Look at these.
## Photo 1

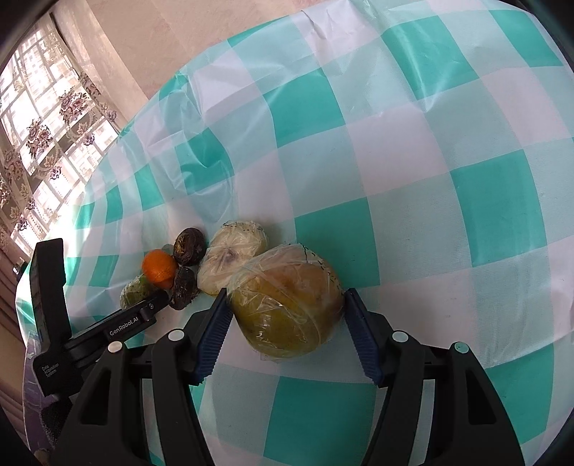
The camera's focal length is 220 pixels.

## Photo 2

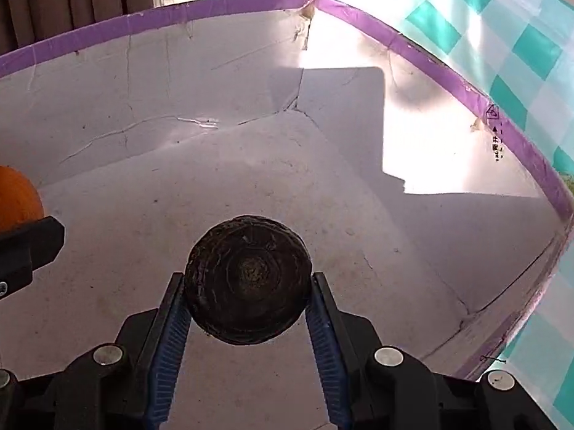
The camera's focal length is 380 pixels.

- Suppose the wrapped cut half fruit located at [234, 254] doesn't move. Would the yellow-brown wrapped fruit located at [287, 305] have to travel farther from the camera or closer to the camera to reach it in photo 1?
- farther
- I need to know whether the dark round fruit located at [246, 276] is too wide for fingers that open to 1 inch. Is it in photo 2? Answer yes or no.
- yes
